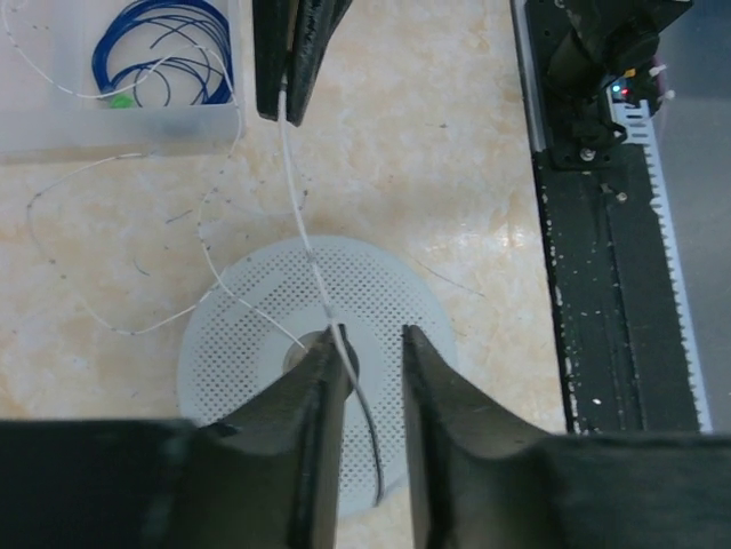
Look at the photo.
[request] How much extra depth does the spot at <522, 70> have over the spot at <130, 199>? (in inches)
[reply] 2.7 inches
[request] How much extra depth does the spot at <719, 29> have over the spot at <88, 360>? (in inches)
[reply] 5.3 inches
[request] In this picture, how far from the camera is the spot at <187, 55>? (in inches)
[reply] 18.4 inches
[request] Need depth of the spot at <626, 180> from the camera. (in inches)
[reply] 18.9 inches
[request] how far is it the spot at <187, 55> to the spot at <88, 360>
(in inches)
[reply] 11.4 inches
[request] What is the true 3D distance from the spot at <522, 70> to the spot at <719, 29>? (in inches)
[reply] 9.5 inches
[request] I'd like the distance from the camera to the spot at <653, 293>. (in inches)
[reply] 18.0 inches
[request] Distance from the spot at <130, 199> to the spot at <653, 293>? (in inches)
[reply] 19.1 inches
